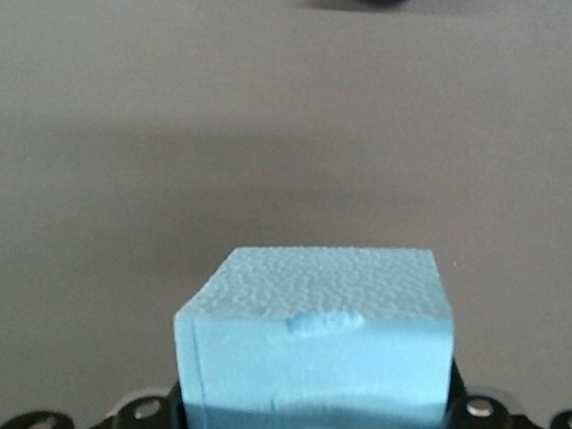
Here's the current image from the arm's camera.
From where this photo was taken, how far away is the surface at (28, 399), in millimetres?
The camera is 555 mm from the surface at (28, 399).

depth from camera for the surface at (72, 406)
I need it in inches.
That's 21.6 in.

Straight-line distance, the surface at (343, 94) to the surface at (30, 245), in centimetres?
It comes to 29.4 cm.

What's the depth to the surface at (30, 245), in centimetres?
Maybe 49.8 cm.

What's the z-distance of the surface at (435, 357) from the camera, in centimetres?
About 11.5 cm from the camera.

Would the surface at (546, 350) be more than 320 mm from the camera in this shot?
yep

